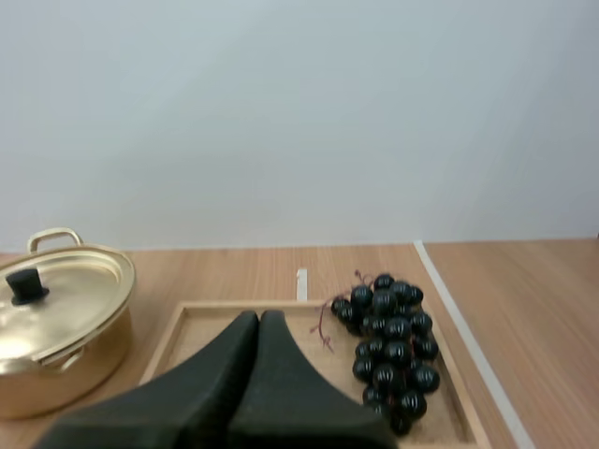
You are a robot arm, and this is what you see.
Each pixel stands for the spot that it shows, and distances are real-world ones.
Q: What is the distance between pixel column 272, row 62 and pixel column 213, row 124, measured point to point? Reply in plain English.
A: Somewhere around 4.0 in.
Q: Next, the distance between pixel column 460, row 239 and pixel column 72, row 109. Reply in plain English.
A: Close to 20.9 in.
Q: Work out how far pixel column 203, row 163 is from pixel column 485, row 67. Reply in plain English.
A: 13.8 in
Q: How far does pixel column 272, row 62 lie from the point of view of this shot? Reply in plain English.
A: Looks like 15.9 in.
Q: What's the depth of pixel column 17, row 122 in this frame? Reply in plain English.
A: Roughly 17.2 in from the viewpoint.
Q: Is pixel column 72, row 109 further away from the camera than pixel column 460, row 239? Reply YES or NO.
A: NO
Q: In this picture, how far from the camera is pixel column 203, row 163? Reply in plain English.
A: 18.2 in, roughly.
